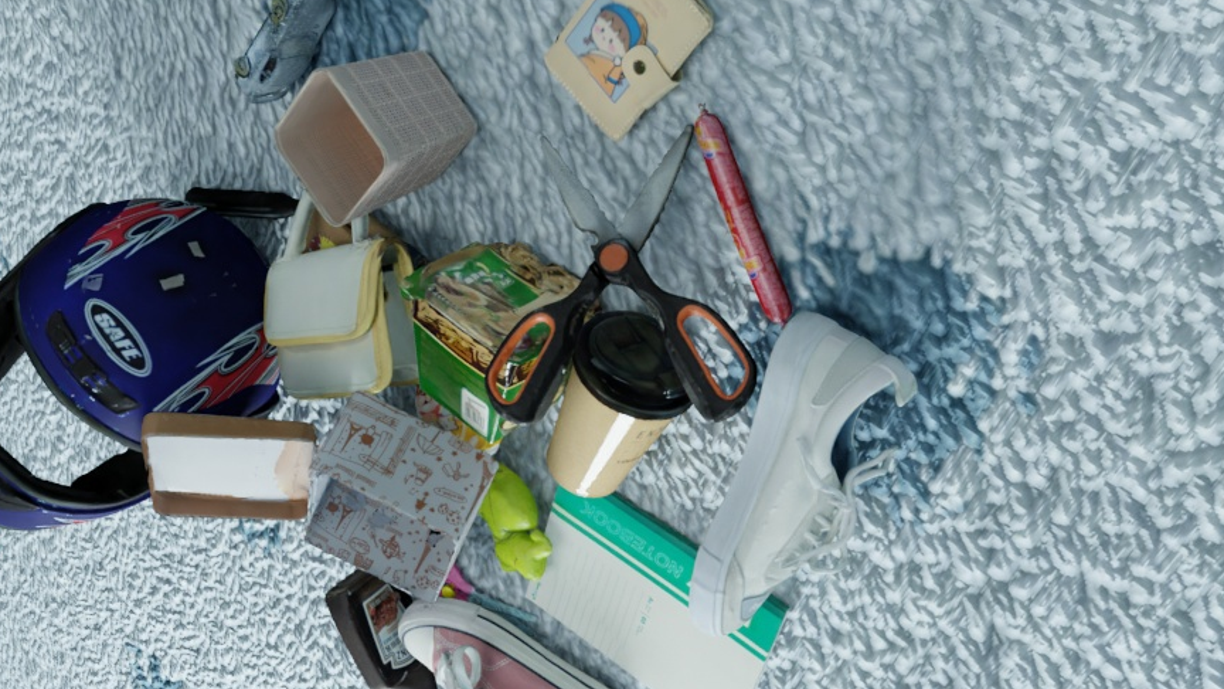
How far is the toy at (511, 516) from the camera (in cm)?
107.3
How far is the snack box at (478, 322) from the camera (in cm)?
95.9
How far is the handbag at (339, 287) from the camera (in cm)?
103.3
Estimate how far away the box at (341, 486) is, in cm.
103.8
